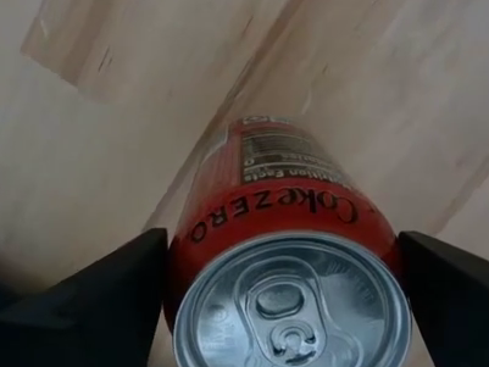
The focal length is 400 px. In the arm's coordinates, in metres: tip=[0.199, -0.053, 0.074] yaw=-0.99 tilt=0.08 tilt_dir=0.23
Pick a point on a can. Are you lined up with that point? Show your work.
Can: at (287, 313)
Going straight down, the gripper lands at: (292, 250)
Offset right in the picture ≈ -0.003 m
Offset up in the picture ≈ -0.006 m
Picture right, in the arm's axes = (cos(yaw), sin(yaw)) = (cos(-0.99), sin(-0.99)) = (0.549, -0.836)
Picture up, in the arm's axes = (-sin(yaw), cos(yaw)) = (0.836, 0.549)
Move = offset right × picture right + offset up × picture up = -0.003 × (0.549, -0.836) + (-0.006) × (0.836, 0.549) = (-0.007, -0.001) m
New position = tip + move = (0.199, -0.053) + (-0.007, -0.001) = (0.192, -0.054) m
Distance to move = √((-0.007)² + (-0.001)²) = 0.007 m
Lined up (within 0.02 m)? 0.007 < 0.02, so yes
